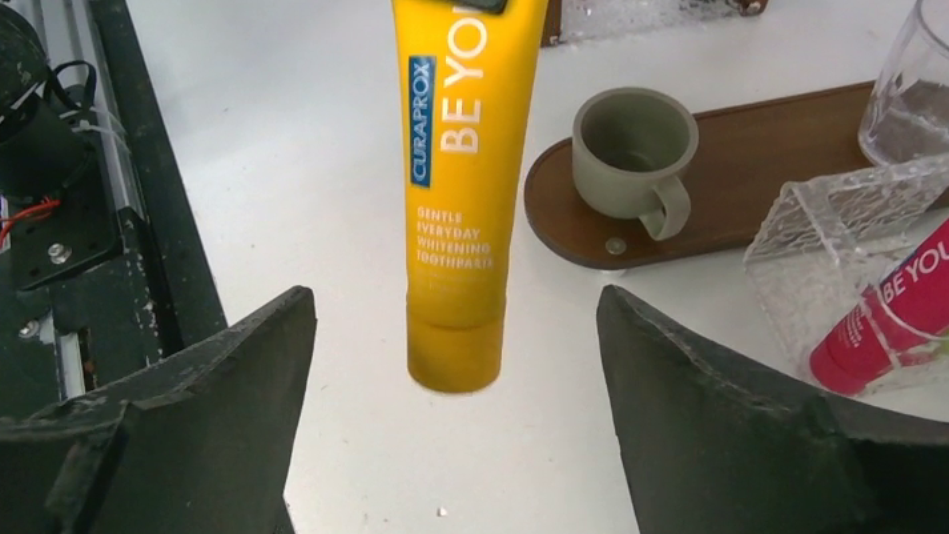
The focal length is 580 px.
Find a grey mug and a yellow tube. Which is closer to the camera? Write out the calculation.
Grey mug: at (634, 125), depth ~ 33.9 cm
Yellow tube: at (465, 48), depth ~ 13.3 cm
Comparison: 13.3 < 33.9
Answer: yellow tube
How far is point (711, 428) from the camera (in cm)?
8.4
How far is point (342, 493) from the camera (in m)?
0.297
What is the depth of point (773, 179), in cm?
34.9
